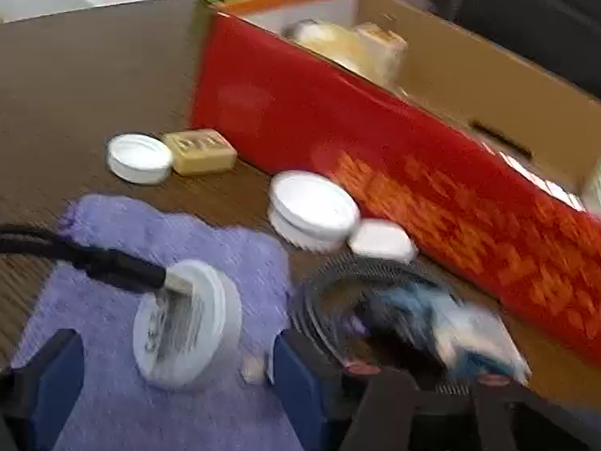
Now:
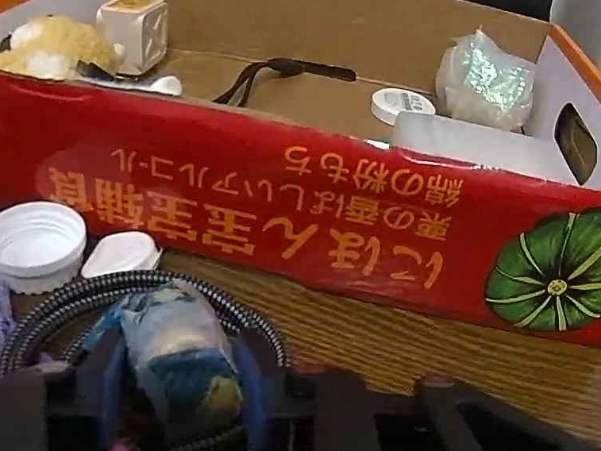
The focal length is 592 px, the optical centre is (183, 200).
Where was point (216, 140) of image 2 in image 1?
[493, 177]
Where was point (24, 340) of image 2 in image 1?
[317, 282]
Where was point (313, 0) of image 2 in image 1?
[521, 84]
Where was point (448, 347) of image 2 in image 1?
[588, 383]
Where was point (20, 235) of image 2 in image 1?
[306, 199]
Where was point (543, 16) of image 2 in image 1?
out of view
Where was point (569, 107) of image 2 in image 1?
out of view
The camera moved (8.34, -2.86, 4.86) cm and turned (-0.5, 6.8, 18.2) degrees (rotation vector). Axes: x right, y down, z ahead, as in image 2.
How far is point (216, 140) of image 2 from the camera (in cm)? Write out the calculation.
Match in image 1: (493, 177)
Lens distortion: too large to triangulate
Estimated depth ≈ 19.2 cm
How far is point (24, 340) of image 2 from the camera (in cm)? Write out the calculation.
Match in image 1: (317, 282)
Lens distortion: too large to triangulate
Estimated depth ≈ 18.1 cm
